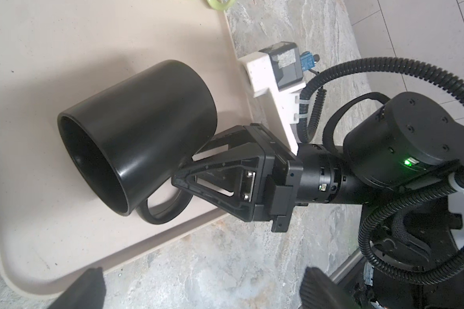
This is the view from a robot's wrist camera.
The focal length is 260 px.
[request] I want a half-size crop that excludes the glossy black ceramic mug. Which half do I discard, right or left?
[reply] Left
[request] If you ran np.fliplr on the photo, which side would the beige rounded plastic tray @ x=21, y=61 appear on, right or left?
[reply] Right
